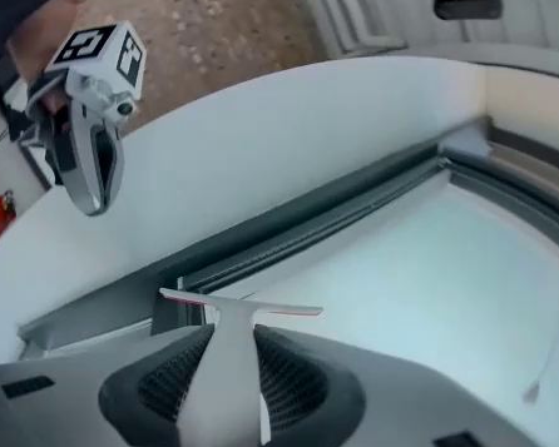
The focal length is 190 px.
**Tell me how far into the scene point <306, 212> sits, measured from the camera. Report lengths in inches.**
about 15.9 inches

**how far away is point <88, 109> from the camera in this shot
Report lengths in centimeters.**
about 10.6 centimeters

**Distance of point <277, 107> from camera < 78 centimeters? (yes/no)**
yes

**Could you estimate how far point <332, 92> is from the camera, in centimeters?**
about 35.6 centimeters

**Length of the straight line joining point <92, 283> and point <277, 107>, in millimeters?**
about 577 millimeters

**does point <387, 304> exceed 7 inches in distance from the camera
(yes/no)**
yes

